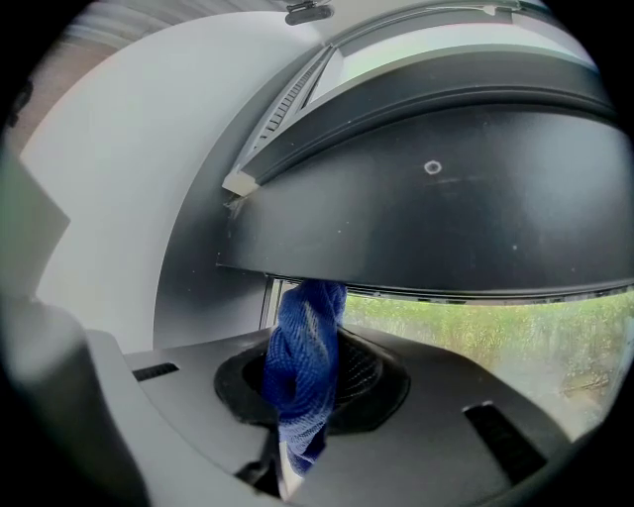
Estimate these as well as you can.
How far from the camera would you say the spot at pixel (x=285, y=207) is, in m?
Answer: 0.073 metres.
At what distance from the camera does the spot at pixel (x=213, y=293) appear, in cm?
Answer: 12.0 centimetres.
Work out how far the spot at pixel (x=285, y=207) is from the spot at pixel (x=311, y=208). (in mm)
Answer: 19 millimetres.
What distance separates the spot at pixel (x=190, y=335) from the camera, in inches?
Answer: 3.9 inches.
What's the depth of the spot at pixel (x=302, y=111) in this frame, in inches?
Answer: 2.3 inches.
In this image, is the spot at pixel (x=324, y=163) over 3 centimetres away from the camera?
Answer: Yes.
